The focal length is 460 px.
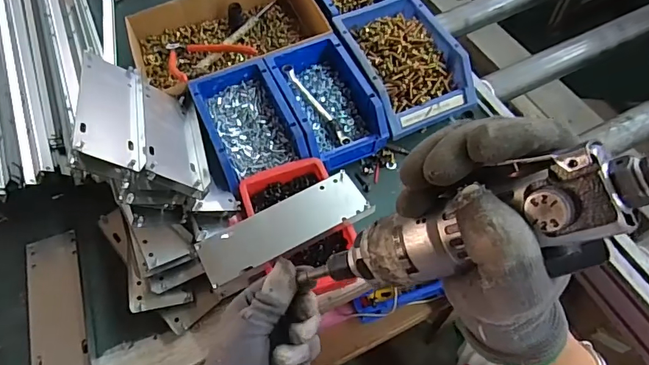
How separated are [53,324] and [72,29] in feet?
1.530

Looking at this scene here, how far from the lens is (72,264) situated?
1.637 ft

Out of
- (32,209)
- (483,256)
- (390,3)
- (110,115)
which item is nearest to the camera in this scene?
(483,256)

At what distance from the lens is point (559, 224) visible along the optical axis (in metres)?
0.192

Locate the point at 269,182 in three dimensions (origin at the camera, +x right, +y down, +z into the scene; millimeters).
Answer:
(-64, 0, 521)

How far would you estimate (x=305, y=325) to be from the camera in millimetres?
340

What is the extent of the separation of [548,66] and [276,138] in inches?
17.86

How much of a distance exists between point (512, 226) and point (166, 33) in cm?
63.1

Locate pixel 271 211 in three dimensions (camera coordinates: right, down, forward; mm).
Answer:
(-58, 31, 489)

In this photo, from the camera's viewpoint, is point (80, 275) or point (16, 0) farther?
point (16, 0)

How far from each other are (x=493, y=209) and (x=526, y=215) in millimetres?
15

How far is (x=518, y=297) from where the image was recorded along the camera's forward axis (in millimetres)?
203

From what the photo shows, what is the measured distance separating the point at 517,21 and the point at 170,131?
1.647 metres

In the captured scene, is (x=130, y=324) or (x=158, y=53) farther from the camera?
(x=158, y=53)

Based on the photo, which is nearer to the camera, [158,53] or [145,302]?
[145,302]

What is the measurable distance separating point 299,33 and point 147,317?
0.453 m

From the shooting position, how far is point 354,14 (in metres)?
0.625

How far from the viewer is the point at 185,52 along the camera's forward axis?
2.185ft

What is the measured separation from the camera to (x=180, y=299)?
1.563ft

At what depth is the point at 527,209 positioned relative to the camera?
199 millimetres

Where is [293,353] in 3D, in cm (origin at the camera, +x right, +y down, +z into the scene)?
(-2.4, 12.6, 33.6)

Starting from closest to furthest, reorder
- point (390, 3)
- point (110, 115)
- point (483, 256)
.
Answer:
1. point (483, 256)
2. point (110, 115)
3. point (390, 3)

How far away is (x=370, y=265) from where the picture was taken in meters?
0.269
